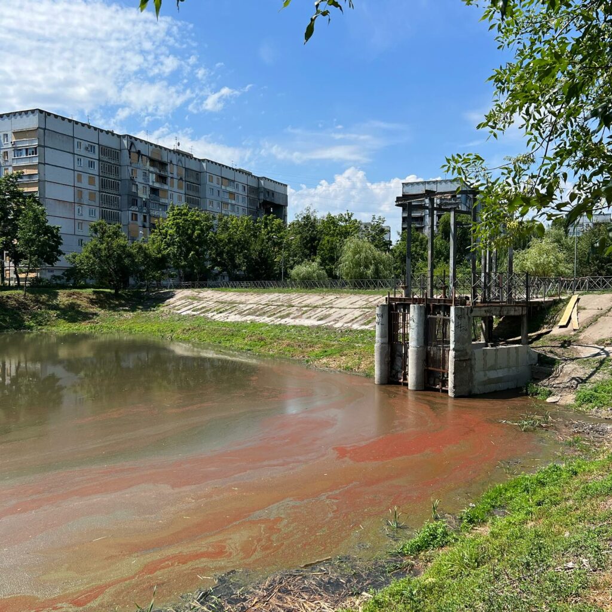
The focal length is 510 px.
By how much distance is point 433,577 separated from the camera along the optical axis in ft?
23.5

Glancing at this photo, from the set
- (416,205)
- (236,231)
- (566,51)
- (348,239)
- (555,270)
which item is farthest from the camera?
(236,231)

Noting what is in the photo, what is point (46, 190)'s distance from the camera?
66.2 metres

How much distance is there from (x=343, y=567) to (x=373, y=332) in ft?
84.1

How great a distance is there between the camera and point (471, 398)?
2102 centimetres

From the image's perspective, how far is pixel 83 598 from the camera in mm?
7797

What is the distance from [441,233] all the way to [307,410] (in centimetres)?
5866

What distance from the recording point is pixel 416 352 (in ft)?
74.1

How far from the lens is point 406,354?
23.8 metres

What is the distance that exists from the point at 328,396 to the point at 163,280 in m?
56.7

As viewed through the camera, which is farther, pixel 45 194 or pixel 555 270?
pixel 45 194

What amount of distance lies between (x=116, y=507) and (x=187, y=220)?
60.5 m

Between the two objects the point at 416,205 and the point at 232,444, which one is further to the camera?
the point at 416,205

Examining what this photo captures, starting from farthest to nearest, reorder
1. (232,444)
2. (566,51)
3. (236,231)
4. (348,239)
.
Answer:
1. (236,231)
2. (348,239)
3. (232,444)
4. (566,51)

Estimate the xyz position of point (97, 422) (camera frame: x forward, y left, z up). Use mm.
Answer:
(17844, 7344, -4099)

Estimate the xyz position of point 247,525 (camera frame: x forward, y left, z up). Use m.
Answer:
(10.07, 1.16, -4.36)

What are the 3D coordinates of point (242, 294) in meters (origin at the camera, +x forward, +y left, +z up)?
(55.16, 6.94, 1.21)

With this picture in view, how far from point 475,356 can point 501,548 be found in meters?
14.7

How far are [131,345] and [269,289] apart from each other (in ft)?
62.7

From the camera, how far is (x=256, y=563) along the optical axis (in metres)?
8.69

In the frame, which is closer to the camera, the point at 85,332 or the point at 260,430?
the point at 260,430

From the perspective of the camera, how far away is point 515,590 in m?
5.91

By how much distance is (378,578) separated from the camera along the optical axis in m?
7.95
